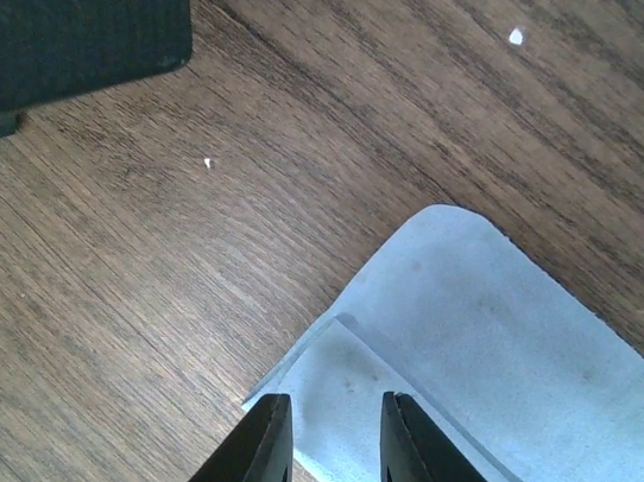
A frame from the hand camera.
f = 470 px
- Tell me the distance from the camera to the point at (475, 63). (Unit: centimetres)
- 9.8 centimetres.
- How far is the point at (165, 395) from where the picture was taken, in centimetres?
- 12.0 centimetres.
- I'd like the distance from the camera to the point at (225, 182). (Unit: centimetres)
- 11.0 centimetres.
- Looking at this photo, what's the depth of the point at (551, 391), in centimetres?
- 10.3 centimetres.
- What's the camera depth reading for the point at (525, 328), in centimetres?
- 10.2 centimetres.
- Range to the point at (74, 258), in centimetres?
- 11.9 centimetres.
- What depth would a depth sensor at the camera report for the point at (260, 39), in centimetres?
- 10.5 centimetres.
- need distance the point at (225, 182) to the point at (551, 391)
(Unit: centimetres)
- 8.9 centimetres.
